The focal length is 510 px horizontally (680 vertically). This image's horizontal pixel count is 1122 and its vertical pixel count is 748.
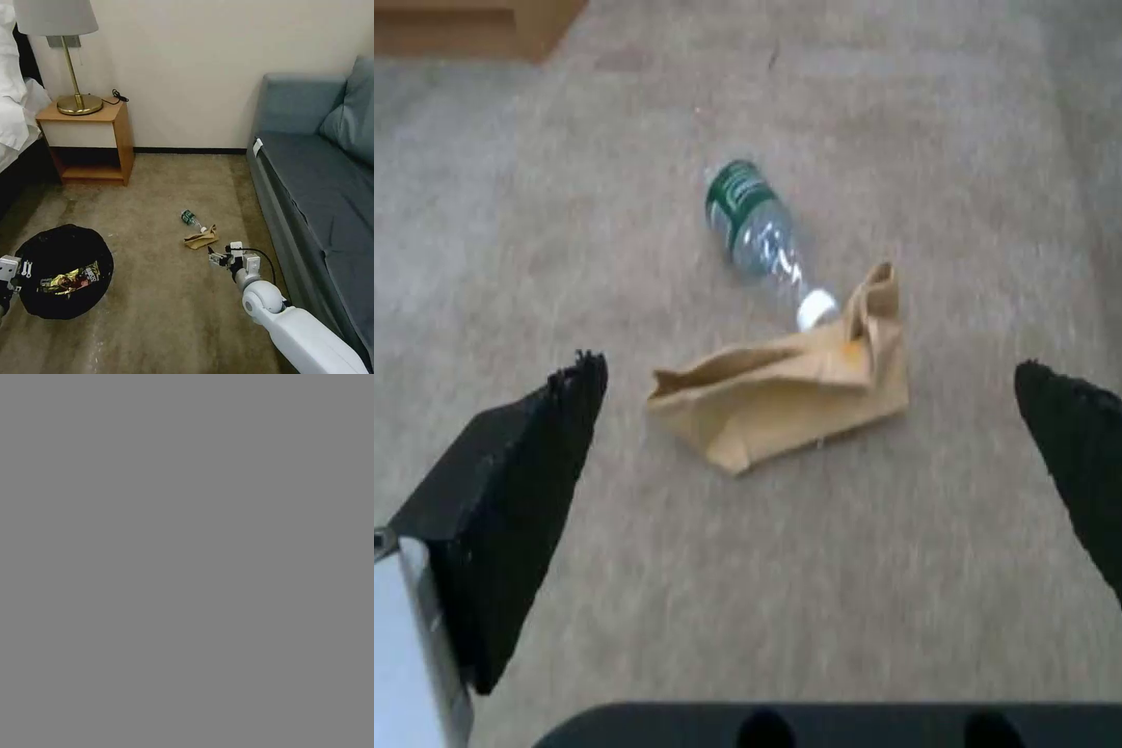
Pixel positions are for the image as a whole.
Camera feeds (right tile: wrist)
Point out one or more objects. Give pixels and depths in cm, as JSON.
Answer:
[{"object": "paper", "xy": [786, 386], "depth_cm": 33.2}]

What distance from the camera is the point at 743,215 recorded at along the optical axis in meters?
0.41

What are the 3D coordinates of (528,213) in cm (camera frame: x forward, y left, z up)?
(55.6, 23.7, 13.1)

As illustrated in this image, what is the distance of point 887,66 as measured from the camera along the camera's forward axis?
61.1 cm

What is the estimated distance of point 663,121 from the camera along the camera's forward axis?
2.018 feet

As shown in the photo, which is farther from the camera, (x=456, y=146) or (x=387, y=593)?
(x=456, y=146)

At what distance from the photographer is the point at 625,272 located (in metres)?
0.49

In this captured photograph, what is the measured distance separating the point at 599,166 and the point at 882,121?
0.32 m

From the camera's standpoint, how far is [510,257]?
20.49 inches

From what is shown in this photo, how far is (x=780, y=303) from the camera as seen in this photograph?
1.438 ft

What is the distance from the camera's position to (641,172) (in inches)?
22.29

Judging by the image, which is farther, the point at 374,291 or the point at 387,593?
the point at 374,291

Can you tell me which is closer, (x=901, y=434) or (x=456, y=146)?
(x=901, y=434)

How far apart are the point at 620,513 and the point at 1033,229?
395mm

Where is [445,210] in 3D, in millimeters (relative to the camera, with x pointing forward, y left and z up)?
(578, 337, 138)

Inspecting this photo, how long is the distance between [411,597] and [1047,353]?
413 millimetres

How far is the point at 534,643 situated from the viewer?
12.65 inches

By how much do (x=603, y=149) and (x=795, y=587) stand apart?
0.46 metres
